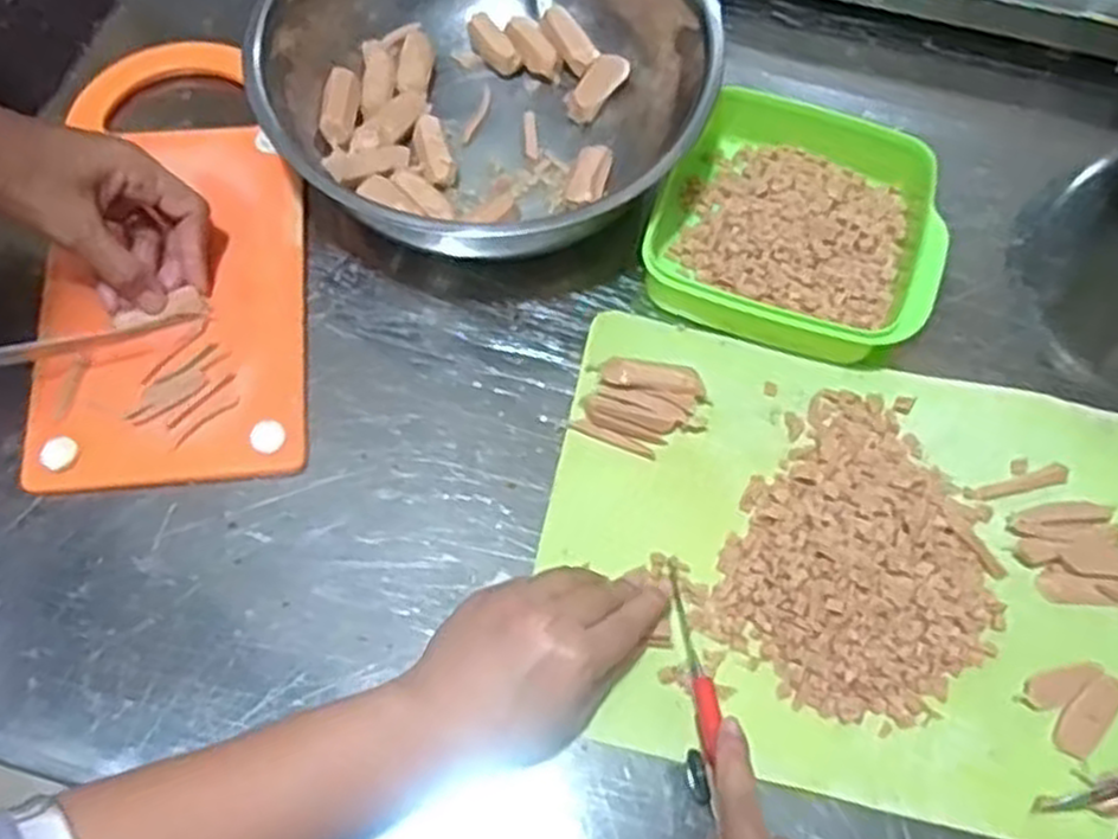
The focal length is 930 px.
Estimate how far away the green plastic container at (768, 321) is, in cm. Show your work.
Edge pixels: (657, 195), (943, 275)
Real size ~ 17.5 cm
Size in the image = sqrt((943 - 657)**2 + (275 - 195)**2) = 297 px
Depth = focal length * real size / size in the image = 930 * 17.5 / 297 = 54.8 cm
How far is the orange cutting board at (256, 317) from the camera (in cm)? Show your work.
Edge pixels: (158, 44), (163, 485)
Real size ~ 25.6 cm
Size in the image = sqrt((163 - 158)**2 + (485 - 44)**2) = 441 px
Depth = focal length * real size / size in the image = 930 * 25.6 / 441 = 54.0 cm
